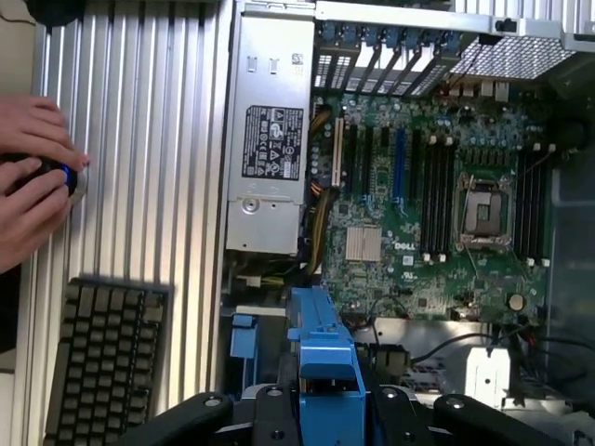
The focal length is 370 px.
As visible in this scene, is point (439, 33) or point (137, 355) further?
point (137, 355)

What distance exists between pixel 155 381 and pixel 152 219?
213mm

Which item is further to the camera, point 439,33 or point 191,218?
point 191,218

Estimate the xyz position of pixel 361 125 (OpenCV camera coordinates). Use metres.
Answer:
(0.083, -0.132, 0.475)

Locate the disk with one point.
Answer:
(324, 344)

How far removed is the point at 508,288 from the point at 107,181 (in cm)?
55.2

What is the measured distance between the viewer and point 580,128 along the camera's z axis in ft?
1.416

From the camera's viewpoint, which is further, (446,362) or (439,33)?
(446,362)

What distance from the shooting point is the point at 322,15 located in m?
0.321

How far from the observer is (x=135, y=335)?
459 millimetres

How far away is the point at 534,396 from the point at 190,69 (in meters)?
0.579

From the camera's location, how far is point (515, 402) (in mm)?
389

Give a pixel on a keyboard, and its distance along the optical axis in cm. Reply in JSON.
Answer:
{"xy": [101, 361], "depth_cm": 45.9}

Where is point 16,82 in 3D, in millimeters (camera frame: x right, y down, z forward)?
(-1081, -558, 1392)

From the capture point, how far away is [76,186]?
18.68 inches

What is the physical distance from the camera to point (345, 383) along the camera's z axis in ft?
0.363

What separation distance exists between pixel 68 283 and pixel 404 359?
1.370ft

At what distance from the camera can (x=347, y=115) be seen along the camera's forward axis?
0.475 m

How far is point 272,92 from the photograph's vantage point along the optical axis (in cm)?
32.3
